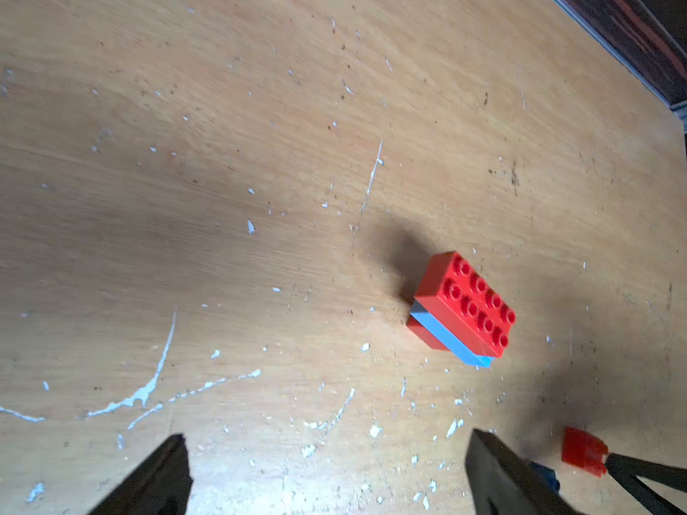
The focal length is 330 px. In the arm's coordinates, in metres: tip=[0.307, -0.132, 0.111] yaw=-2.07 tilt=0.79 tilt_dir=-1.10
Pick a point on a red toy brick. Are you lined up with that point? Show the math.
Red toy brick: at (457, 297)
Going straight down, the gripper lands at: (231, 386)
Error right in the image ≈ 0.113 m
Error up in the image ≈ 0.047 m
Image right, in the arm's axes = (cos(yaw), sin(yaw)) = (cos(-2.07), sin(-2.07)) = (-0.479, -0.878)
Image up, in the arm's axes = (-sin(yaw), cos(yaw)) = (0.878, -0.479)
Move = error right × image right + error up × image up = 0.113 × (-0.479, -0.878) + 0.047 × (0.878, -0.479) = (-0.013, -0.122) m
New position = tip + move = (0.307, -0.132) + (-0.013, -0.122) = (0.294, -0.254) m
Distance to move = √((-0.013)² + (-0.122)²) = 0.123 m
Lined up (within 0.02 m)? 0.123 ≥ 0.02, so no
